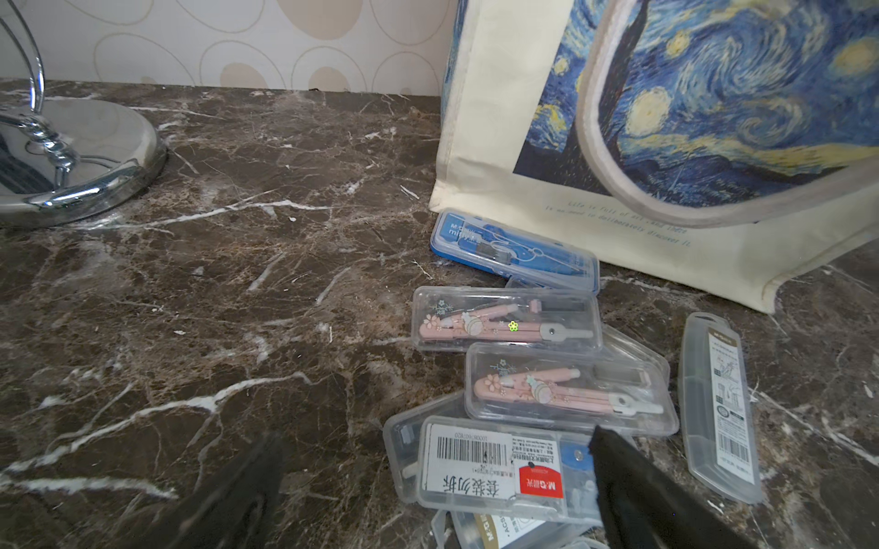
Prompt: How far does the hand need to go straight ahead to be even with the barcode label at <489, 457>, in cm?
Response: 4.5 cm

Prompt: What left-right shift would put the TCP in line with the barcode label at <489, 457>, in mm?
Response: 29 mm to the right

